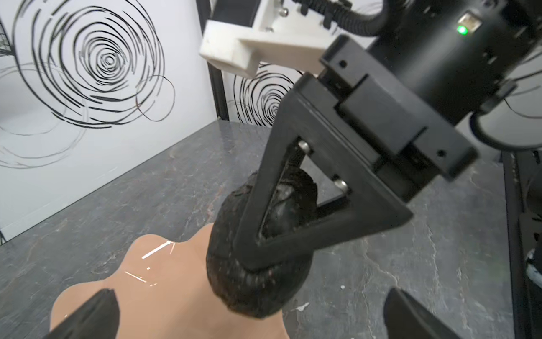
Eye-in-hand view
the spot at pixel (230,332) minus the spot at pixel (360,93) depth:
20.2 cm
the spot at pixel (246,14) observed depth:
14.6 cm
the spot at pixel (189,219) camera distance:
49.2 cm
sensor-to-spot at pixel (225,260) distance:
15.1 cm
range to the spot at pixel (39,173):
55.3 cm
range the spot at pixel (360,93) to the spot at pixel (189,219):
43.8 cm
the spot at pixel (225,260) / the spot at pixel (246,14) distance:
12.4 cm
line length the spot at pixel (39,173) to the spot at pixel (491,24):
72.3 cm
